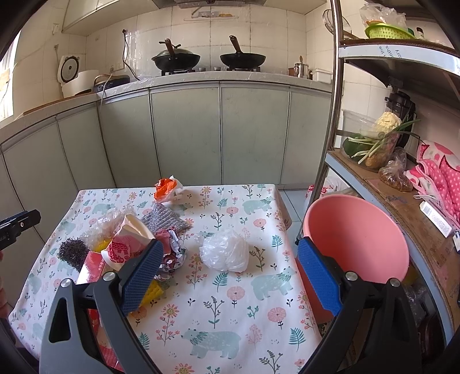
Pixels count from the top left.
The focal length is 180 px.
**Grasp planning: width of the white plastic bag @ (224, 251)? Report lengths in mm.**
65 mm.

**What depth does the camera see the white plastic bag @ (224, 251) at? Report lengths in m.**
0.213 m.

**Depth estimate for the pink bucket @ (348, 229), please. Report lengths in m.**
0.328 m.

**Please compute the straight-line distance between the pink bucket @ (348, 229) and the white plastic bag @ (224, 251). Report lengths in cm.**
29.8 cm.

